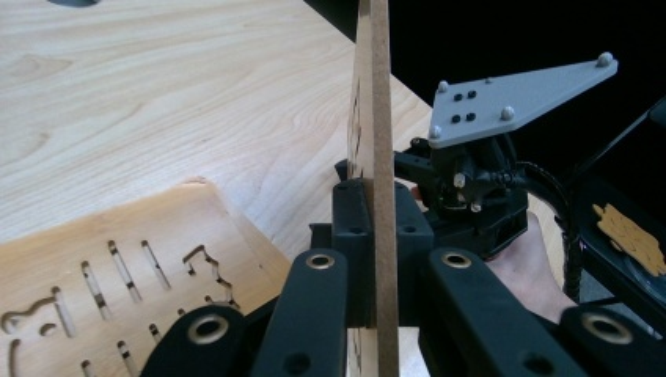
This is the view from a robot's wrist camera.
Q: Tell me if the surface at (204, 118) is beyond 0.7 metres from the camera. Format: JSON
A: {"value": false}
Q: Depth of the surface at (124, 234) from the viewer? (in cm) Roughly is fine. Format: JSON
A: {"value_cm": 20}
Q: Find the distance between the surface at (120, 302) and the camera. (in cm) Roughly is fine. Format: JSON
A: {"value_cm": 18}
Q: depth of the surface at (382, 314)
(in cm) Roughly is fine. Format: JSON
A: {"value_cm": 7}
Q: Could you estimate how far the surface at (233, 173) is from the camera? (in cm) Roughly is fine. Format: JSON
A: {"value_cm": 26}
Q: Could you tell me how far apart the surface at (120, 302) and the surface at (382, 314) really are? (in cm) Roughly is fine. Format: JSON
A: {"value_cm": 17}
